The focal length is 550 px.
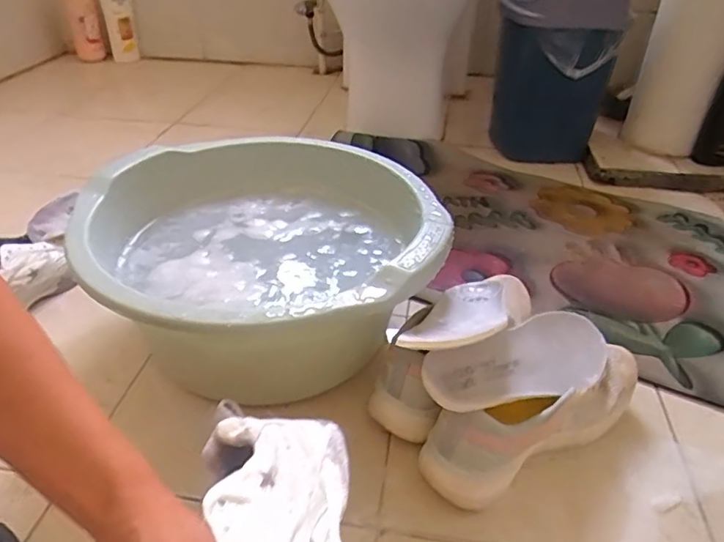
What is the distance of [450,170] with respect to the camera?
107.9 centimetres

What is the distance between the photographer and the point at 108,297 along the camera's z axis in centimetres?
48.1

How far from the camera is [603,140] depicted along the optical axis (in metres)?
1.151

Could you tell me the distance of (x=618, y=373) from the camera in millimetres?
571

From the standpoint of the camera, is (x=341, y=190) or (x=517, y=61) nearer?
(x=341, y=190)

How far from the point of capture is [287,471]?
1.201 feet

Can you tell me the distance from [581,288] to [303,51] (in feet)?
3.931

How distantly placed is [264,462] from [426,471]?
20.3cm

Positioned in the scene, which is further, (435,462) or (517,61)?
(517,61)

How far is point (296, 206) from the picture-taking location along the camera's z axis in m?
0.753

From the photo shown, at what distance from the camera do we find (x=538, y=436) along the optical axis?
50.0 centimetres

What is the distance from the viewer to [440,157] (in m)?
1.105

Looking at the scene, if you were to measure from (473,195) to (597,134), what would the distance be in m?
0.380

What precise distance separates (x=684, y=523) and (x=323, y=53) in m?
1.460

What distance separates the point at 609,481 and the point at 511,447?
0.133 m

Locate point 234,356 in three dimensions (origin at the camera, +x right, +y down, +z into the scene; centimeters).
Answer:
(-12.1, 8.1, 52.0)

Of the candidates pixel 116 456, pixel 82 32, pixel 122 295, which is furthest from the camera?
pixel 82 32

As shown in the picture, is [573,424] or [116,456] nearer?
[116,456]

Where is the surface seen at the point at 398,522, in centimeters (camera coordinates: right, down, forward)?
(3.3, 23.2, 50.7)

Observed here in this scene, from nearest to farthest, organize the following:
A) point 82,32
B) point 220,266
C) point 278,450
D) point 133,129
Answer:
point 278,450 < point 220,266 < point 133,129 < point 82,32

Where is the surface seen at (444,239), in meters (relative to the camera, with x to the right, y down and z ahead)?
(0.082, -0.032, 0.549)

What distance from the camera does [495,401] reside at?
0.463 meters

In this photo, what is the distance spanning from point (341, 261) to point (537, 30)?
614mm
